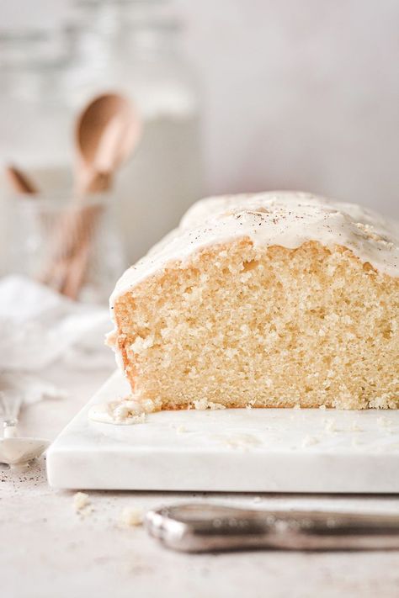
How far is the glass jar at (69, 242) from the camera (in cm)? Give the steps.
Opposite edges: (20, 249), (122, 249)
Physical size ≈ 6.3 cm
Size in the image = 122 − 20 = 102 px
Focal length ≈ 1650 px
Depth = focal length × physical size / size in the image = 1650 × 6.3 / 102 = 101.9 cm
